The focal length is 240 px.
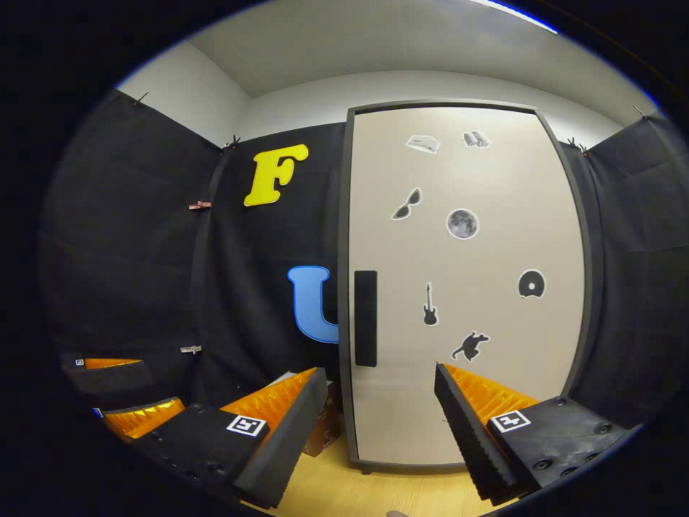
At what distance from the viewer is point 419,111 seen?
325 millimetres

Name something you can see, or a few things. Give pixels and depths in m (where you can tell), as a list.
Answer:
- tall beige cabinet door [464,287]: 0.267 m
- wooden table [346,488]

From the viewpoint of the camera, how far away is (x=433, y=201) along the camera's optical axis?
29.6 cm

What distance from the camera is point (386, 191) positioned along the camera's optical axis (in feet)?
1.065

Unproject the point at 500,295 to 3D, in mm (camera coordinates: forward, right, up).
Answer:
(246, 201, -54)

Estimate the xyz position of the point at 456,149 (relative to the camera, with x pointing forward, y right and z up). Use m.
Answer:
(0.290, 0.167, 0.195)

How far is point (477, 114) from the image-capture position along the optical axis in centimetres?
28.2

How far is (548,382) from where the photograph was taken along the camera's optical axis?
0.614 feet

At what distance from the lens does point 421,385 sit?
26.9 centimetres

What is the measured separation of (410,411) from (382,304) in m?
0.201

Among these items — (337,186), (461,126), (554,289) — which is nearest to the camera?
(554,289)

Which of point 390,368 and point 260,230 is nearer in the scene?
point 390,368

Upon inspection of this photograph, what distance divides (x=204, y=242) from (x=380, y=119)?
3.052ft

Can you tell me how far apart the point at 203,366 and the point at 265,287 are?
1.921 feet

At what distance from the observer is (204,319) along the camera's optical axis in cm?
88.6

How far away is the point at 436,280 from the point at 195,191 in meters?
1.140

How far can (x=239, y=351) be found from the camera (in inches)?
35.39

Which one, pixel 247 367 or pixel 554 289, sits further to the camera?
pixel 247 367
